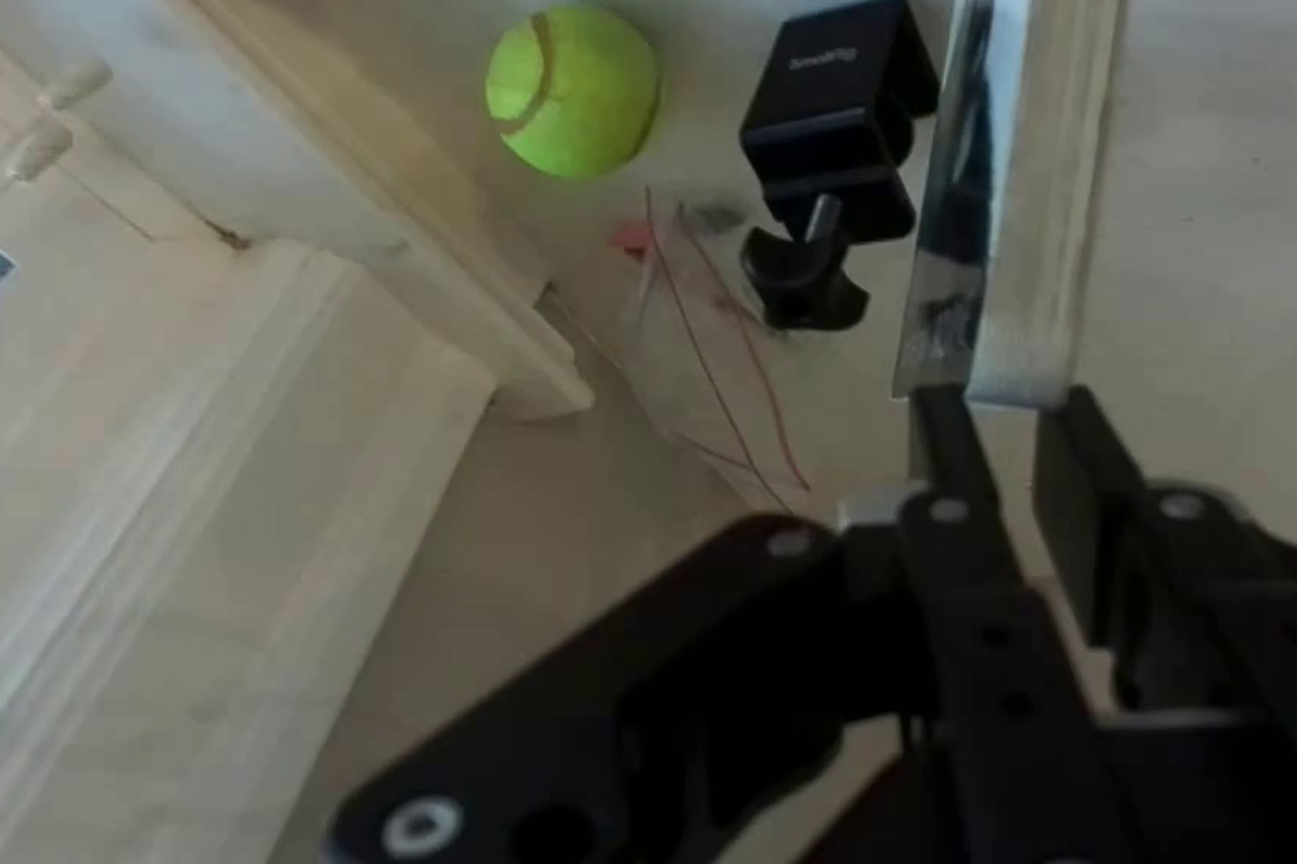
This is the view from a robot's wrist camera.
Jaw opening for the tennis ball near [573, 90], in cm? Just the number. 6.4
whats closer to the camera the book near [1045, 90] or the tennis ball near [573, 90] book
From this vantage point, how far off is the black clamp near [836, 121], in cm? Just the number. 36.7
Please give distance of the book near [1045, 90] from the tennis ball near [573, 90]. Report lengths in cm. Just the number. 28.5
